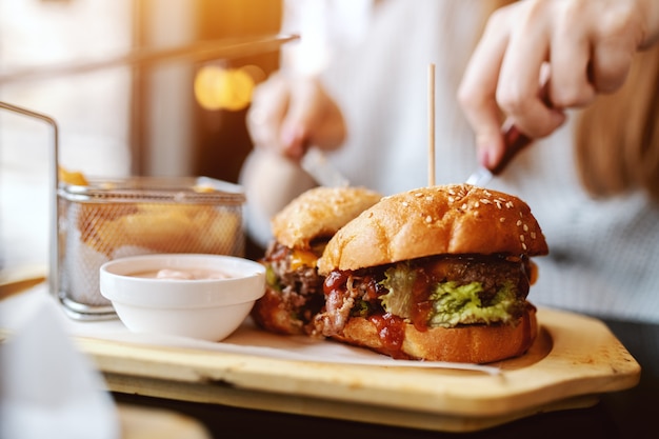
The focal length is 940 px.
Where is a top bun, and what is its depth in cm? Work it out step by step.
Location: (436, 228)
Opposite edges: (328, 243), (535, 218)
Span in pixels = √((535 − 328)² + (243 − 218)²) = 209 px
True span ≈ 10.0 cm
Distance from the camera = focal length × true span / span in pixels = 940 × 10.0 / 209 = 45.0 cm
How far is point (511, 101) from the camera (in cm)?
53.5
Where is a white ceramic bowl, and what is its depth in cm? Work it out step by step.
Location: (182, 294)
Opposite edges: (100, 290), (262, 294)
Span in pixels = √((262 − 100)² + (294 − 290)²) = 162 px
True span ≈ 8.1 cm
Distance from the camera = focal length × true span / span in pixels = 940 × 8.1 / 162 = 47.0 cm
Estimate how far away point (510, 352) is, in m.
0.460
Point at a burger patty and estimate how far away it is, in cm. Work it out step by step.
Location: (421, 291)
Opposite edges: (316, 316), (528, 267)
Span in pixels = √((528 − 316)² + (316 − 267)²) = 218 px
True span ≈ 10.7 cm
Distance from the camera = focal length × true span / span in pixels = 940 × 10.7 / 218 = 46.1 cm
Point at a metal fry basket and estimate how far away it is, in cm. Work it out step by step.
Location: (139, 227)
Opposite edges: (59, 253), (242, 196)
Span in pixels = √((242 − 59)² + (253 − 196)²) = 192 px
True span ≈ 11.0 cm
Distance from the camera = focal length × true span / span in pixels = 940 × 11.0 / 192 = 53.9 cm
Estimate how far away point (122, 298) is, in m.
0.466
